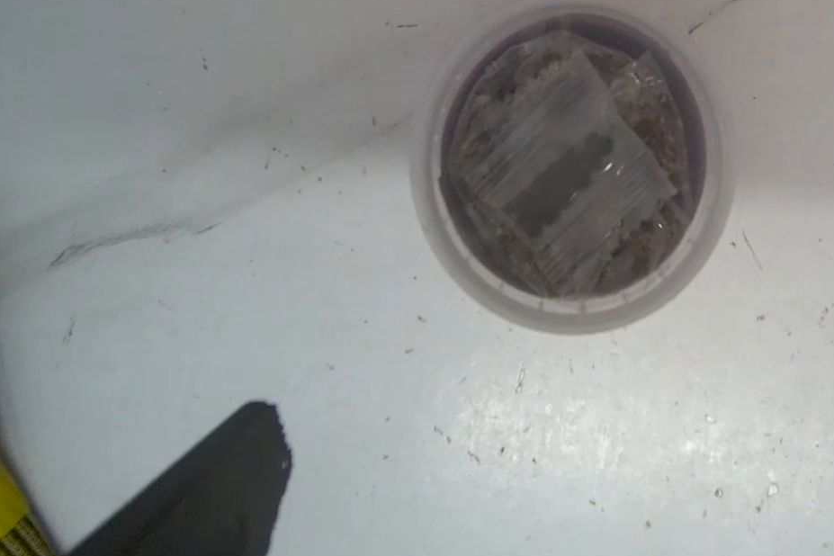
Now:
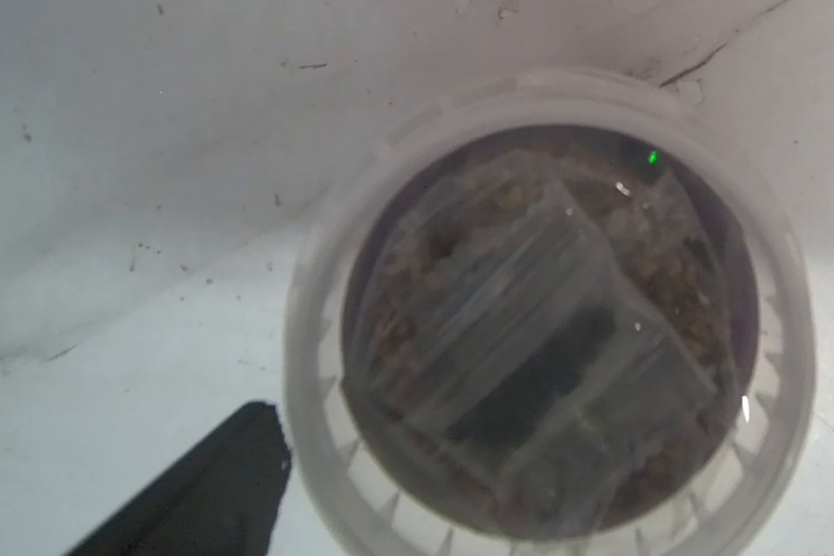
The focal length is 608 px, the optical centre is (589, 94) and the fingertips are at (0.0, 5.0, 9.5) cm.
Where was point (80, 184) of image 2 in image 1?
[238, 101]
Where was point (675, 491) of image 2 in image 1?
[649, 272]
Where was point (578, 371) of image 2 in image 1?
[588, 175]
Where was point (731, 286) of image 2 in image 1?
[688, 135]
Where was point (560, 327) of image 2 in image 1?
[576, 143]
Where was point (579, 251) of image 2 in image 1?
[591, 95]
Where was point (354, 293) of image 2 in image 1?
[449, 126]
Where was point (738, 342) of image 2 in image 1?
[692, 172]
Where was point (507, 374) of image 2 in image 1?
[542, 171]
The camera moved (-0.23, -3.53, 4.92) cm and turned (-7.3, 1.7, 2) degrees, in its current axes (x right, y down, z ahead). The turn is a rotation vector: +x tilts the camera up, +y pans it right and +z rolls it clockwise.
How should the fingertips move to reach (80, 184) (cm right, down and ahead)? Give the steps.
In image 1: (238, 101)
Lens distortion: small
Corrected for the turn = (238, 101) rotated by (7.3, -1.7, -2) degrees = (211, 36)
Parallax in y = 36 - 184 = -148 px
Pixels from centre = 36 - 94 = -58 px
Depth = (focal length * move down - pixels from centre * move ahead) / parallax = (608 * (-3.53) - (-58) * 4.92) / (-148) = (-2146.24 - (-285.36)) / (-148) = -1860.88 / (-148) = 12.6 cm
Right of the camera = (x - centre x) * depth / focal length = (80 - 589) * 12.6 / 608 = -10.5 cm
Down from the camera = (y - centre y) * depth / focal length = (184 - 94) * 12.6 / 608 = 1.9 cm
Offset = (right, down, depth) - fingertips = (-10.5, 1.9, 12.6) - (0.0, 5.0, 9.5) = (-10.5, -3.1, 3.1) cm
Between the fingers? no
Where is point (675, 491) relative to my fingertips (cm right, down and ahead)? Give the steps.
In image 1: (649, 272)
Lens distortion: small
Corrected for the turn = (649, 272) rotated by (7.3, -1.7, -2) degrees = (634, 188)
Parallax in y = 188 - 491 = -303 px
Pixels from centre = 188 - 94 = 94 px
Depth = (focal length * move down - pixels from centre * move ahead) / parallax = (608 * (-3.53) - 94 * 4.92) / (-303) = (-2146.24 - 462.48) / (-303) = -2608.72 / (-303) = 8.6 cm
Right of the camera ≈ 1.2 cm
Down from the camera ≈ 5.3 cm
Offset = (right, down, depth) - fingertips = (1.2, 5.3, 8.6) - (0.0, 5.0, 9.5) = (1.2, 0.3, -0.9) cm
Between the fingers? yes
